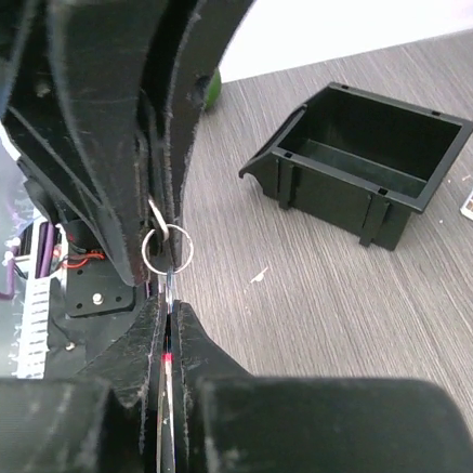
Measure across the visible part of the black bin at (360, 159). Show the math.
Actual size ≈ 13.1 cm
Opposite edges: (316, 216), (389, 98)
Apparent size = √((389 − 316)² + (216 − 98)²) = 139 px
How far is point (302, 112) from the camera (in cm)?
46.0
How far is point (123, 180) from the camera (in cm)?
12.5
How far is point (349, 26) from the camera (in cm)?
59.0
